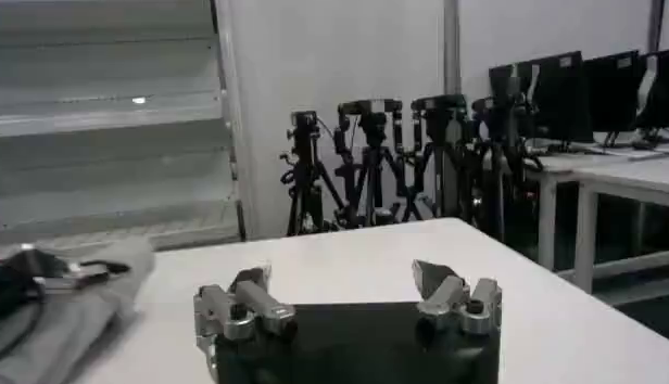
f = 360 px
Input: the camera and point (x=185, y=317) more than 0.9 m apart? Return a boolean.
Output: false
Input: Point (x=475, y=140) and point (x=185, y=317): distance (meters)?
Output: 1.29 m
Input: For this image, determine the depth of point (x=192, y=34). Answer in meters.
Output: 1.38 m
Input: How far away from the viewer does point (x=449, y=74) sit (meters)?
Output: 1.83 m
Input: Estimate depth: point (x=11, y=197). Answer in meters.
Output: 1.31 m
